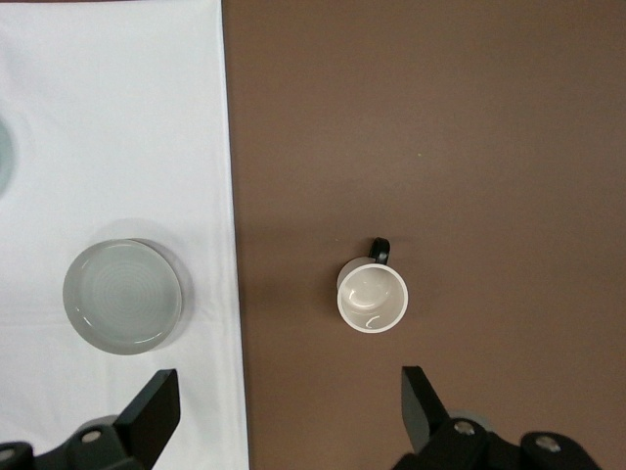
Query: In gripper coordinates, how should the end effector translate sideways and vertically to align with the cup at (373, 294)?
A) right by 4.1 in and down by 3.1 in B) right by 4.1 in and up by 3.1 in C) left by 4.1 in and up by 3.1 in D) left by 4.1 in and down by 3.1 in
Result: A) right by 4.1 in and down by 3.1 in
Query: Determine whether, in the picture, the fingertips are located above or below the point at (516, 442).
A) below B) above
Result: B) above
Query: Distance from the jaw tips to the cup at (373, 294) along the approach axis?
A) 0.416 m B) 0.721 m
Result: A) 0.416 m
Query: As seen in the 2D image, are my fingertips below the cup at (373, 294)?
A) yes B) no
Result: A) yes
